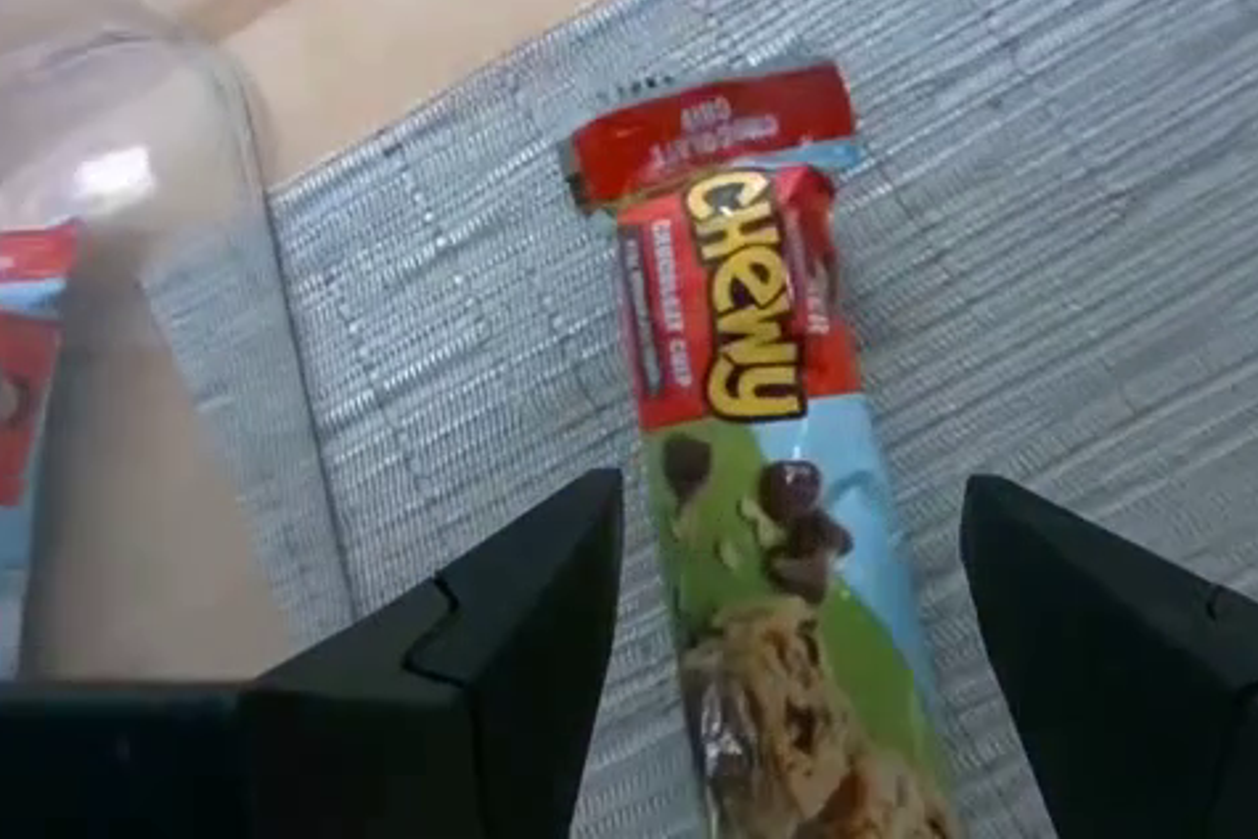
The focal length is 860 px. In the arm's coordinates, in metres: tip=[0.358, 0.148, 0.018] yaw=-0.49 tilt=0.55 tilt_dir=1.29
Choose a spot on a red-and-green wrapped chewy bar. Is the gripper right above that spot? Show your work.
Red-and-green wrapped chewy bar: pixel (750, 416)
Where the gripper would land: (809, 520)
Offset right in the image ≈ -0.007 m
Offset up in the image ≈ 0.012 m
Image right, in the arm's axes = (cos(yaw), sin(yaw)) = (cos(-0.49), sin(-0.49)) = (0.882, -0.471)
Image up, in the arm's axes = (-sin(yaw), cos(yaw)) = (0.471, 0.882)
Move = offset right * image right + offset up * image up = -0.007 * (0.882, -0.471) + 0.012 * (0.471, 0.882) = (-0.001, 0.014) m
New position = tip + move = (0.358, 0.148) + (-0.001, 0.014) = (0.357, 0.162) m
Length of the move = sqrt((-0.001)^2 + 0.014^2) = 0.014 m
Lined up (within 0.02 m)? 0.014 < 0.02, so yes
